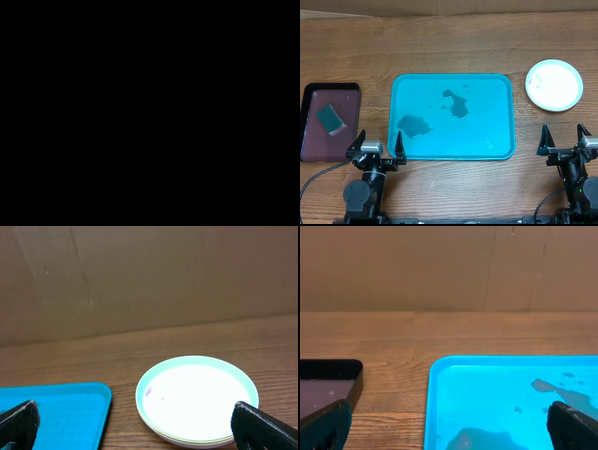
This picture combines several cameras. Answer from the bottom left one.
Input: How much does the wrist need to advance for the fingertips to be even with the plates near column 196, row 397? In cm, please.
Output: Approximately 19.2 centimetres.
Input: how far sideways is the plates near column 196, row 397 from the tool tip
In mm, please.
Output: Right: 103 millimetres.
